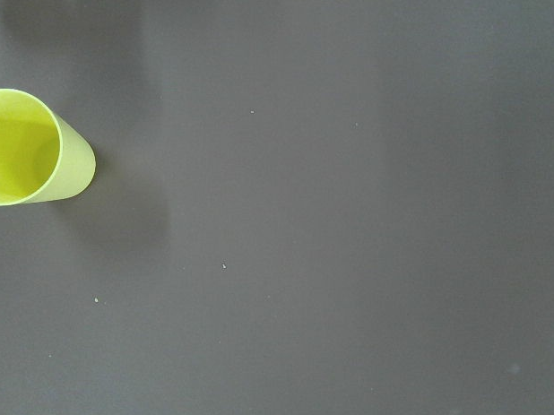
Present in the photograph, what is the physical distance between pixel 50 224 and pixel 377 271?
0.908ft

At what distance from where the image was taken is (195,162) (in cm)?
35.3

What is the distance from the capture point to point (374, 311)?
1.160ft

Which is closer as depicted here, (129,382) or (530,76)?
(129,382)

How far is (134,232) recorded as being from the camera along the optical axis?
1.143ft

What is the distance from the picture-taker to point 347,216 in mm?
356

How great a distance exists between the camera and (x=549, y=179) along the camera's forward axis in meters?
0.364

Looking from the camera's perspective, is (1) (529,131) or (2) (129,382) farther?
(1) (529,131)

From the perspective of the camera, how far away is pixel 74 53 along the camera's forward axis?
13.89 inches

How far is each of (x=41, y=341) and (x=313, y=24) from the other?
35.0 cm

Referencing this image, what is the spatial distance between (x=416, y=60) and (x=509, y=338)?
0.833ft

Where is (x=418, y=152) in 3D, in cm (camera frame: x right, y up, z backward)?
(12.2, 4.7, -36.1)

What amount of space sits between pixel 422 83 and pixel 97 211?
11.75 inches

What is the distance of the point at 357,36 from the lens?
1.190ft

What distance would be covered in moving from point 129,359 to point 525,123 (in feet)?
1.298

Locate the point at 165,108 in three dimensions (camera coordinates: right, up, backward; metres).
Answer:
(-0.094, 0.084, -0.354)

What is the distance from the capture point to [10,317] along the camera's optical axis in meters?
0.341

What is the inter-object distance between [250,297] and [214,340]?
0.046 m

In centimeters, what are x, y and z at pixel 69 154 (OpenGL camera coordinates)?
(-14.3, 3.6, -28.7)

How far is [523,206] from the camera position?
36.2cm
